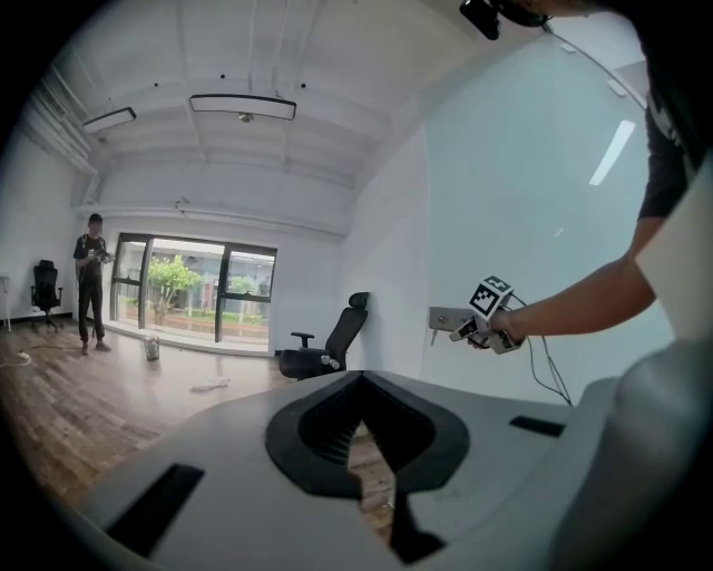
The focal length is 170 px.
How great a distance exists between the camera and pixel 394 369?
113.8cm

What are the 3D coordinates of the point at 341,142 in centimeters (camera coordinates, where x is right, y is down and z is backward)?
(-24.2, -218.6, -208.0)

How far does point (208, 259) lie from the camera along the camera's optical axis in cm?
238.5

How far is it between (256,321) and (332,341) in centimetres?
182.4

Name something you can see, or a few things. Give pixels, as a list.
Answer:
- long ceiling lights [243,105]

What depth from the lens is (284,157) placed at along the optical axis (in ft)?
7.649

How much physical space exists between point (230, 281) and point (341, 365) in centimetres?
249.0

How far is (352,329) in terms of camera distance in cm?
152.6

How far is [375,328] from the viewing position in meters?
1.481

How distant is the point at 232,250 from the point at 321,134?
2.371 m

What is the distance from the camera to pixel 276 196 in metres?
2.435

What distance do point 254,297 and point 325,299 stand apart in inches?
50.30

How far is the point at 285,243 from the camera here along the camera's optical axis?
8.604 feet

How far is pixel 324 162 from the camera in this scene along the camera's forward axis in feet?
8.238

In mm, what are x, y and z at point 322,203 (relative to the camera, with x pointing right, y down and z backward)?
(-606, -1439, -2709)
